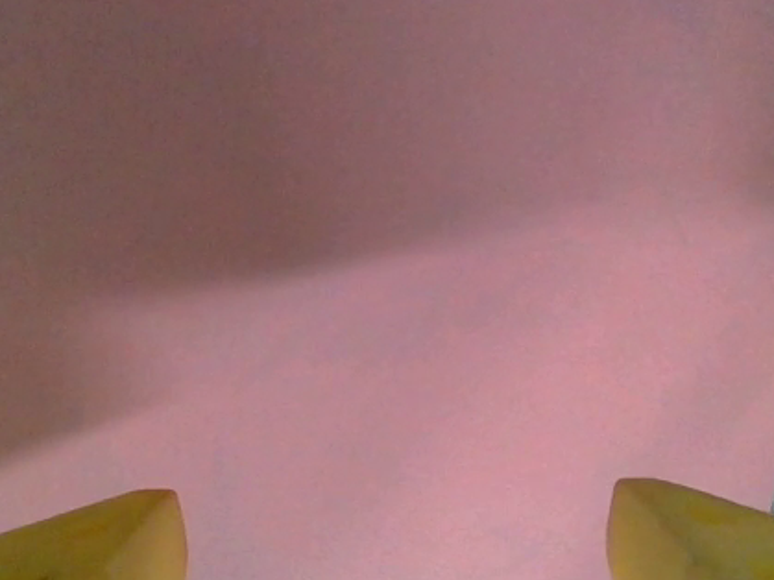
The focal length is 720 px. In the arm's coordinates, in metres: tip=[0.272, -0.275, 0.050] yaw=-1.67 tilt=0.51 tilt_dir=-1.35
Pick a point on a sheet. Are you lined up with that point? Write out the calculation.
Sheet: at (377, 181)
Where the gripper would land: (302, 408)
Offset right in the image ≈ 0.014 m
Offset up in the image ≈ 0.038 m
Image right, in the arm's axes = (cos(yaw), sin(yaw)) = (cos(-1.67), sin(-1.67)) = (-0.099, -0.995)
Image up, in the arm's axes = (-sin(yaw), cos(yaw)) = (0.995, -0.099)
Move = offset right × image right + offset up × image up = 0.014 × (-0.099, -0.995) + 0.038 × (0.995, -0.099) = (0.036, -0.018) m
New position = tip + move = (0.272, -0.275) + (0.036, -0.018) = (0.308, -0.293) m
Length of the move = √(0.036² + (-0.018)²) = 0.040 m
Lined up (within 0.02 m)? 0.040 ≥ 0.02, so no
